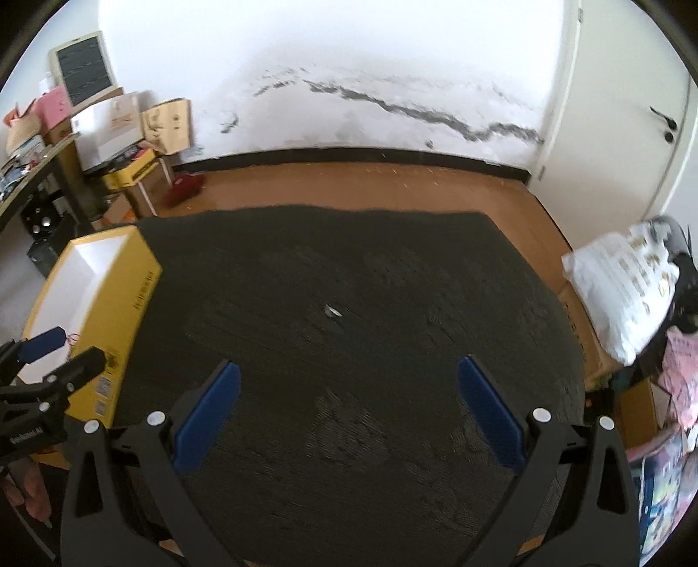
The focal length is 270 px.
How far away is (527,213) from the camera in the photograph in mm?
1297

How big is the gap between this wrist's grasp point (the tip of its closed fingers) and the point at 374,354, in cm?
20.2

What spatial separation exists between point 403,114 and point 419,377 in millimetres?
1483

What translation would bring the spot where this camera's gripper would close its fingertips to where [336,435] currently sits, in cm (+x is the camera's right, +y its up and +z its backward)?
(-1.6, -12.8, -13.2)

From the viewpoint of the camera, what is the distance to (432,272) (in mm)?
406

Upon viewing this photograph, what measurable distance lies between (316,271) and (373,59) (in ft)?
4.40

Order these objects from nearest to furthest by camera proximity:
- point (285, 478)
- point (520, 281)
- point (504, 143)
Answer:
point (285, 478)
point (520, 281)
point (504, 143)

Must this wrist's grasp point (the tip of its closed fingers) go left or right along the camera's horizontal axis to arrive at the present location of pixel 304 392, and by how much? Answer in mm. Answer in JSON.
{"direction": "left", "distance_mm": 54}

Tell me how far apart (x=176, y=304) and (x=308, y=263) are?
9.03 inches

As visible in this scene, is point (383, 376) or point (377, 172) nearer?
point (383, 376)

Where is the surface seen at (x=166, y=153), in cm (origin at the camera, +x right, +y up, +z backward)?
(-112.0, 80.7, -119.6)

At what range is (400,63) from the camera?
1.04 meters

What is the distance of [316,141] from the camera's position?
4.715 ft

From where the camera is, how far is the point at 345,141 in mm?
1434

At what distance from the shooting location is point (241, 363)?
31.1cm

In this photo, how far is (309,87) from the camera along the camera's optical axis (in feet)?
3.82

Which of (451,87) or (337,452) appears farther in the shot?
(451,87)

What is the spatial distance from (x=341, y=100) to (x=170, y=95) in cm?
109.9

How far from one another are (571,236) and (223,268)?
165.5cm

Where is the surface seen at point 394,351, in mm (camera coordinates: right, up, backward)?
(55, -82, -325)

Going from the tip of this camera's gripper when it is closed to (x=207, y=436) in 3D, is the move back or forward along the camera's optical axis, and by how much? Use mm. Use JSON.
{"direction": "back", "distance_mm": 53}

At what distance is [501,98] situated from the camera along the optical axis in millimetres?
1107

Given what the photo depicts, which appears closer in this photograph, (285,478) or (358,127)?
(285,478)

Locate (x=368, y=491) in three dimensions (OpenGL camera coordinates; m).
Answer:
(0.020, -0.216, -0.220)

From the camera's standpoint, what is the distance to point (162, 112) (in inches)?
40.06

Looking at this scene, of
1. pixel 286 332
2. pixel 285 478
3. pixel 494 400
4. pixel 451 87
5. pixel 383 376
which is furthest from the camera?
pixel 451 87

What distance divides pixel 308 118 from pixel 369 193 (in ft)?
1.95
